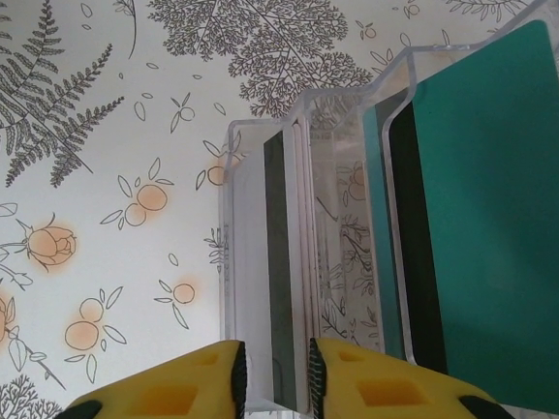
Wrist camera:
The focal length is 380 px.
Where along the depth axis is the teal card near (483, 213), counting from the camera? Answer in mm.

Approx. 89mm

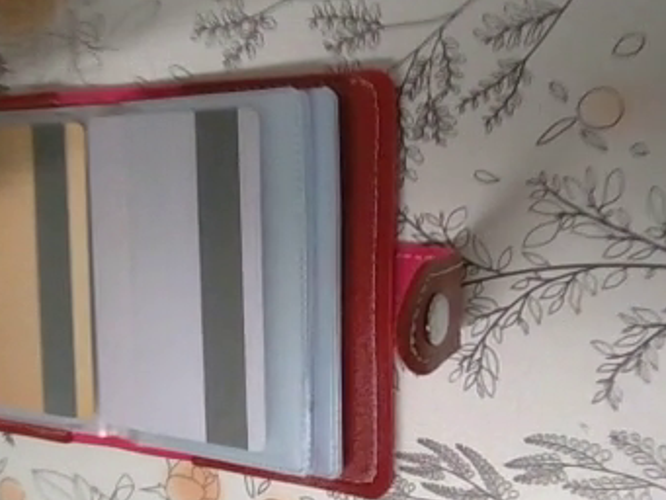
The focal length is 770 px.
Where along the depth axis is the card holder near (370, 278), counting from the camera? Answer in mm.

Approx. 182mm

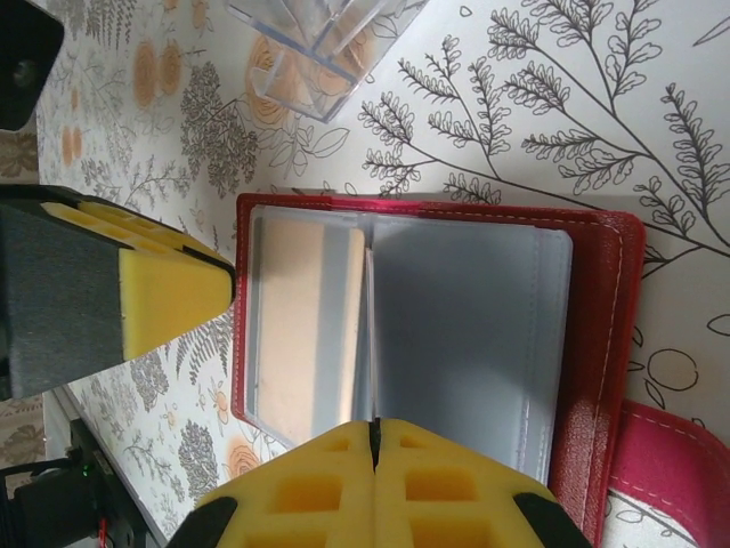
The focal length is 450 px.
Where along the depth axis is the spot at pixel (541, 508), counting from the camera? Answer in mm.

Approx. 59mm

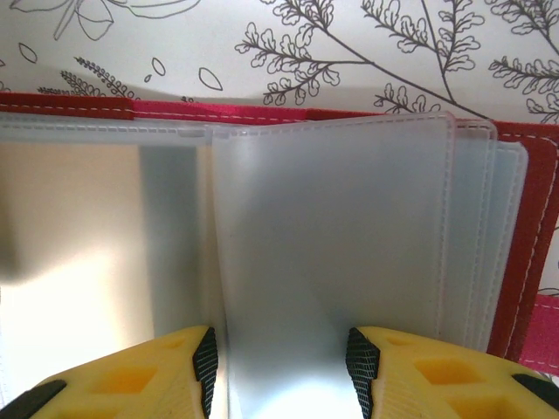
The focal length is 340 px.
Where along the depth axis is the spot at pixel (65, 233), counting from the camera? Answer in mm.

Approx. 91mm

